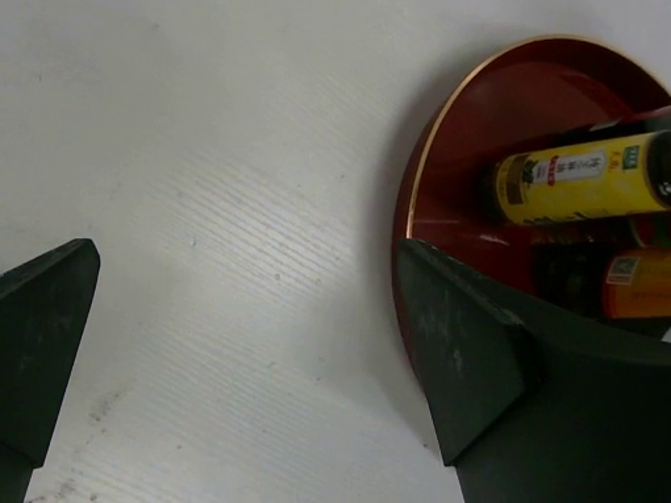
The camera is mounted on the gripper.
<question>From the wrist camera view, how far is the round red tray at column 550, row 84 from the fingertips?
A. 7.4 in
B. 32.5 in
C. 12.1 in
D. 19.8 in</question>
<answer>C</answer>
